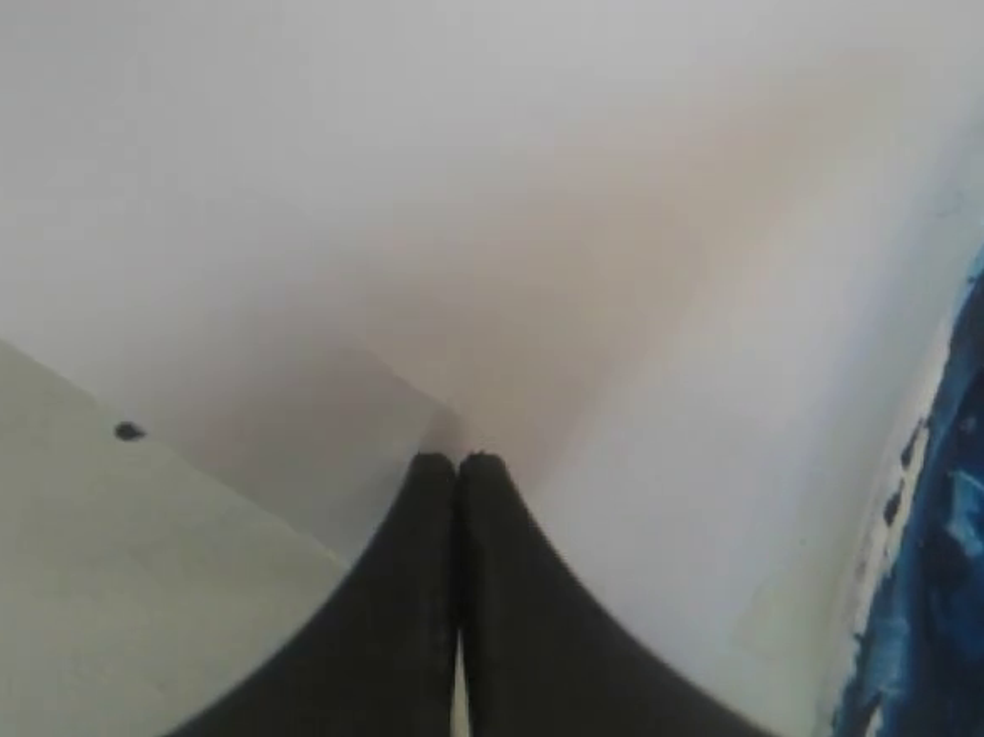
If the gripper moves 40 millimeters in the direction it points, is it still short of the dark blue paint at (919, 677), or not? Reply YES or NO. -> NO.
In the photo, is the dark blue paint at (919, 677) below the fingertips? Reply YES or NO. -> YES.
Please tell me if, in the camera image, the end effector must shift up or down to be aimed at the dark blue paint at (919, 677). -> Down.
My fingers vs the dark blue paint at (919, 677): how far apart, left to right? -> Right: 86 millimeters.
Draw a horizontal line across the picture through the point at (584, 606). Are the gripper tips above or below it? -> Above.
